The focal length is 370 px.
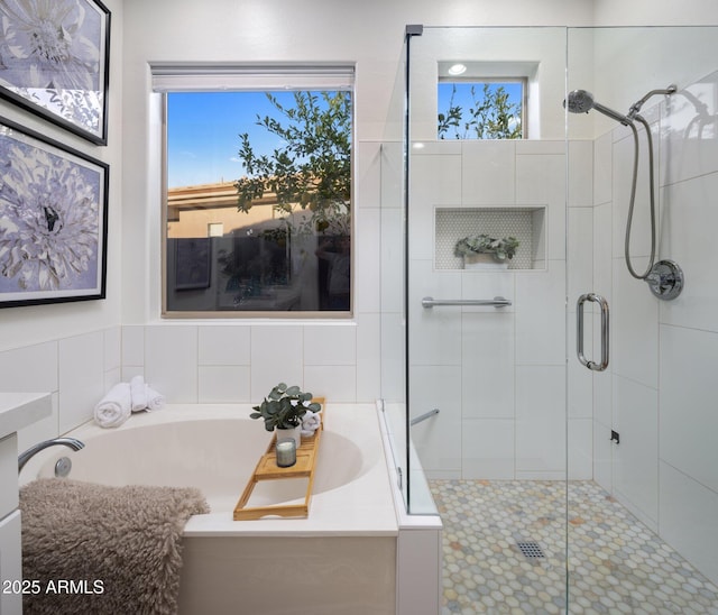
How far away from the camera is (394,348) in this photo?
57.9 inches

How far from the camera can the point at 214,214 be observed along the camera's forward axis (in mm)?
2018

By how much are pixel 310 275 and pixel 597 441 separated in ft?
5.09

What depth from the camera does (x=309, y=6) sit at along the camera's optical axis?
1854 millimetres

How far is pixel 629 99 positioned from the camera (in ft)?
4.79

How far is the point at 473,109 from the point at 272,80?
41.0 inches

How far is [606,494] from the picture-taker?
148cm

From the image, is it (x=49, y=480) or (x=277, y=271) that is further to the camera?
(x=277, y=271)

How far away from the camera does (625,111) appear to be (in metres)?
1.47

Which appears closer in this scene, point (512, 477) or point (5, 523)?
point (5, 523)

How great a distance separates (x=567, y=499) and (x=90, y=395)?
2101 mm

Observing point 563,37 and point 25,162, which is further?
point 563,37

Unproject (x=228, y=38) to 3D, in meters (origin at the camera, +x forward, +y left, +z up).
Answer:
(1.86, 0.66, 1.35)

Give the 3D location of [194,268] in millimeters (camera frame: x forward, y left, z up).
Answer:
(2020, 899, 212)

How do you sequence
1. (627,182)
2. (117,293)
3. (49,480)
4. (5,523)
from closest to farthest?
(5,523) → (49,480) → (627,182) → (117,293)

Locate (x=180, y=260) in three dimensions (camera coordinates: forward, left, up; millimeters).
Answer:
(2018, 978, 254)

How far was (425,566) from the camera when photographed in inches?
39.4

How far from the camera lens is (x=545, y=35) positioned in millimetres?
1631

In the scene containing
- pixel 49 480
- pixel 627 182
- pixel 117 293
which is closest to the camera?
pixel 49 480

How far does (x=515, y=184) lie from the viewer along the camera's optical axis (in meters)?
1.73

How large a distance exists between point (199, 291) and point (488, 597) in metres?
1.83

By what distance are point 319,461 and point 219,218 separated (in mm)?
1364

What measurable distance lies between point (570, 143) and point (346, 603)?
1.93m
